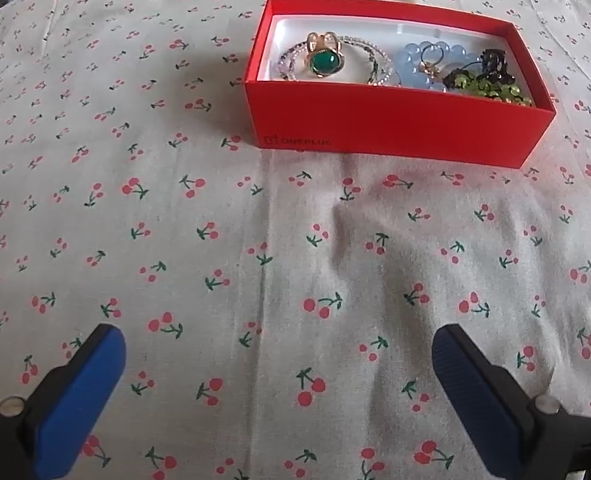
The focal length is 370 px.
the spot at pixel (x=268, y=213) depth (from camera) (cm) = 19.5
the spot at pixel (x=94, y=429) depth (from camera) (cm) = 14.3
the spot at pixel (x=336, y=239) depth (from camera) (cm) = 18.9
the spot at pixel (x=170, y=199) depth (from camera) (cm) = 19.9
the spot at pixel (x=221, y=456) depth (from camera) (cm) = 13.8
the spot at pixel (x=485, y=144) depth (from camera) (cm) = 19.2
